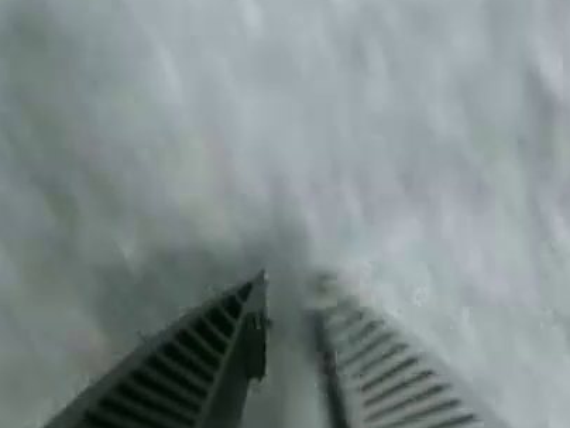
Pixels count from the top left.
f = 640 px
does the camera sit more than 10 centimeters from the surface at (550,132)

yes

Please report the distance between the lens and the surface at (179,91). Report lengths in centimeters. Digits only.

17

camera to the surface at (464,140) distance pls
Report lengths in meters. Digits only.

0.15

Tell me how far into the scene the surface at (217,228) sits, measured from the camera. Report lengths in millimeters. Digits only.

160

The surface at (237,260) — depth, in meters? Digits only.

0.16

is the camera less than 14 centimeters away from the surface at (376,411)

yes

